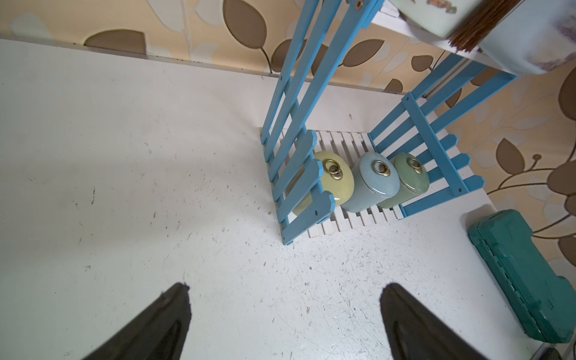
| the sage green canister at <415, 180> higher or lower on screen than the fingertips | Higher. |
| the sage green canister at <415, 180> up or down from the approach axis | Down. |
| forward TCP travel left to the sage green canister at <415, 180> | 250 millimeters. |
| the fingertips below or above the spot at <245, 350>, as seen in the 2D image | Above. |
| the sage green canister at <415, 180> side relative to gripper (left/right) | Right. |
